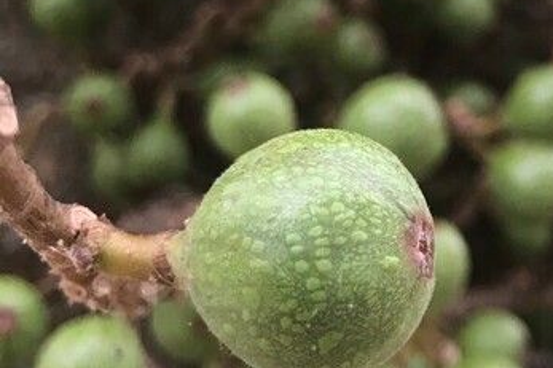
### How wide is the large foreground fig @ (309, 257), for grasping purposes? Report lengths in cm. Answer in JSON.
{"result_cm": 3.2}

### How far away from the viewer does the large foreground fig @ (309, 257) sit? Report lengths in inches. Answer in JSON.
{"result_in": 8.8}

